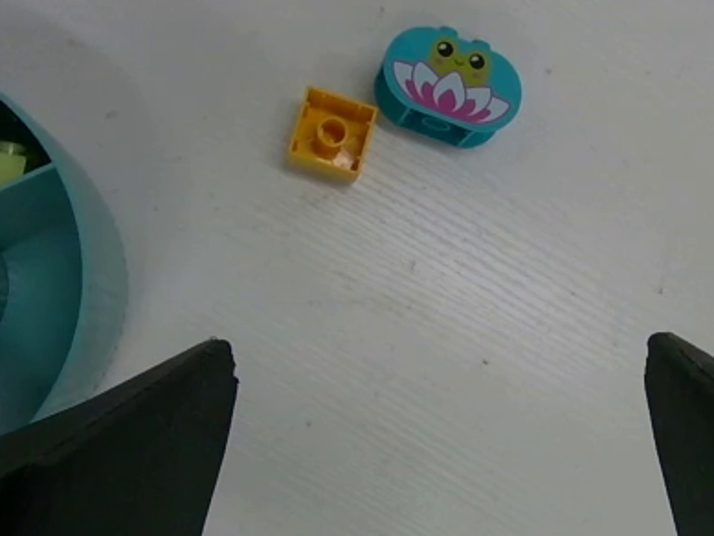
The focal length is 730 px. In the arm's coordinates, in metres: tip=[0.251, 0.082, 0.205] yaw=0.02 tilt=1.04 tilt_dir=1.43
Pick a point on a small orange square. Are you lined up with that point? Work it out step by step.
Small orange square: at (333, 134)
Where the gripper would land if it went straight down: (347, 360)
Offset right in the picture ≈ -0.009 m
Offset up in the picture ≈ 0.099 m
Picture right, in the arm's axes = (cos(yaw), sin(yaw)) = (cos(0.02), sin(0.02)) = (1.000, 0.020)
Picture up, in the arm's axes = (-sin(yaw), cos(yaw)) = (-0.020, 1.000)
Move = offset right * picture right + offset up * picture up = -0.009 * (1.000, 0.020) + 0.099 * (-0.020, 1.000) = (-0.011, 0.099) m
Goal = tip + move = (0.251, 0.082) + (-0.011, 0.099) = (0.240, 0.181) m
Length of the move = sqrt((-0.011)^2 + 0.099^2) = 0.100 m
Lined up (within 0.02 m)? 0.100 >= 0.02, so no
